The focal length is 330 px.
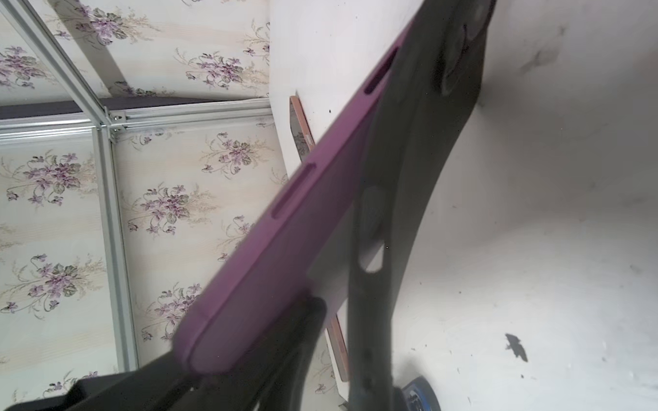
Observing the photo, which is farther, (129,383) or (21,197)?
(21,197)

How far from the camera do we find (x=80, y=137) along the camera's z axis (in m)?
0.854

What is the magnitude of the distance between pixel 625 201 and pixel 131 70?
949 mm

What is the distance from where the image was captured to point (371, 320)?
0.070m

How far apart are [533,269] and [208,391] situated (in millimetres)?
134

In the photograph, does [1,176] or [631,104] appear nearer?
[631,104]

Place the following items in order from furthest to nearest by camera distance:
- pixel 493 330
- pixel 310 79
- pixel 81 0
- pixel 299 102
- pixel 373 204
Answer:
pixel 81 0
pixel 299 102
pixel 310 79
pixel 493 330
pixel 373 204

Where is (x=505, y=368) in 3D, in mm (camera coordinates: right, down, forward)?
(98, 84, 166)

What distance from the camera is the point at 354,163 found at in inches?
3.78

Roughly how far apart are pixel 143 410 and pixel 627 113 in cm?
16.8

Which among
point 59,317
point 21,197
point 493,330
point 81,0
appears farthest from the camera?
point 21,197

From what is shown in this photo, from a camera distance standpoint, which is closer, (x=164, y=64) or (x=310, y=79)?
(x=310, y=79)

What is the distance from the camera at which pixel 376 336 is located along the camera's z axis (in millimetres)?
69

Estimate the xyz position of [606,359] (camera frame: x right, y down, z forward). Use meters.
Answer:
(0.106, 0.055, 0.110)

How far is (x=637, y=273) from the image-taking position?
9.5 centimetres

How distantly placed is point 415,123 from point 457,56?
3.3cm

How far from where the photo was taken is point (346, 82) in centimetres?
32.8

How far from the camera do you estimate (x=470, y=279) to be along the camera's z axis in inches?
7.24

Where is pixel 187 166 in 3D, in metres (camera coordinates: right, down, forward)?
(-0.342, -0.088, 0.878)

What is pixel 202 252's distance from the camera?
821mm

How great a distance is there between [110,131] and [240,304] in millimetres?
913

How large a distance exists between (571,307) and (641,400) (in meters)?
0.035

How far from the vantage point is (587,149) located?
0.104 m
